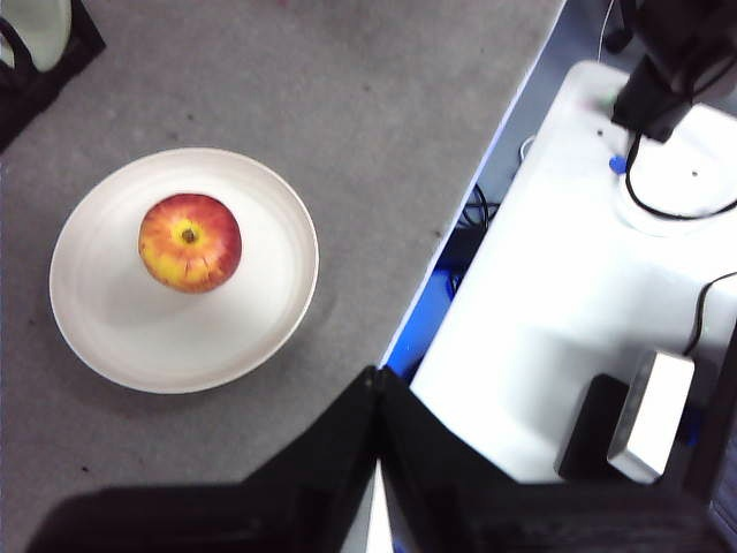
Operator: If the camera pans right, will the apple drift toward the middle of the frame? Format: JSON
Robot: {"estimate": "no"}
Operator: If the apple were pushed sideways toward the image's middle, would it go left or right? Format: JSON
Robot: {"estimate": "right"}
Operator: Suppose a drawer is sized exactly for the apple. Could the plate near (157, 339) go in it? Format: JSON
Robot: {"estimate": "no"}
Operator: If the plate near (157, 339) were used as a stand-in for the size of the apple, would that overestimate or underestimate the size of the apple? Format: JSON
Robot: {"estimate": "overestimate"}
